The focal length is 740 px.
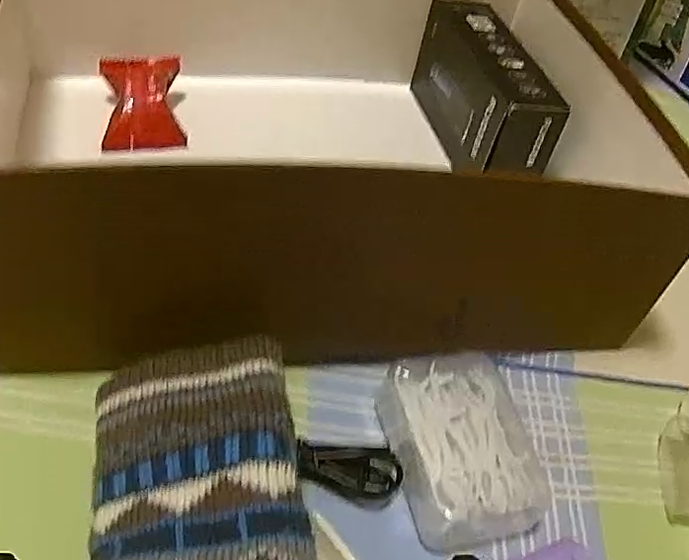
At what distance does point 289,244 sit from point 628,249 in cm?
16.3

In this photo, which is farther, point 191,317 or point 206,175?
point 191,317

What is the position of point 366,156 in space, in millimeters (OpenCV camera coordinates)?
(15, -79, 467)

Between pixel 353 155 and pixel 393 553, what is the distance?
0.844 feet

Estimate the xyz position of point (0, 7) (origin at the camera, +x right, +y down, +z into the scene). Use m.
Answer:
(-0.171, -0.148, 0.335)

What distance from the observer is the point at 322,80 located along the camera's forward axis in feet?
1.689

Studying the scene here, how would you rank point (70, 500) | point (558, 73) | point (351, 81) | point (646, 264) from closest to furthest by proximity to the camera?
point (70, 500), point (646, 264), point (558, 73), point (351, 81)

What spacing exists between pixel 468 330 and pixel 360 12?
0.244 metres

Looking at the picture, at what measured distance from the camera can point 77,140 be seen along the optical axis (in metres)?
0.425

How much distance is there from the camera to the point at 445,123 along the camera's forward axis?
480 mm

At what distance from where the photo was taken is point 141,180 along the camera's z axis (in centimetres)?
24.8

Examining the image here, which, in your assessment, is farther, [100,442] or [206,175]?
[100,442]

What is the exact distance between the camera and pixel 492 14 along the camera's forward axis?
1.575 ft

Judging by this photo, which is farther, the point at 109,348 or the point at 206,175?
the point at 109,348

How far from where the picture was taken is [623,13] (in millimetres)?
555

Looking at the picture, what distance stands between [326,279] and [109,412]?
10.6 centimetres

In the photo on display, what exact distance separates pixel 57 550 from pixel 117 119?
0.260m

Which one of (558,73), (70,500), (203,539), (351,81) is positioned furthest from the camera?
(351,81)

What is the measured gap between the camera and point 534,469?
309 millimetres

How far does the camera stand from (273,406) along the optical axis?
27.2 cm

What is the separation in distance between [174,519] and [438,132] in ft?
1.096

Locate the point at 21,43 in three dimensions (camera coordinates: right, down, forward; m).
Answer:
(-0.192, -0.152, 0.407)

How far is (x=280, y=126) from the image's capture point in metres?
0.470
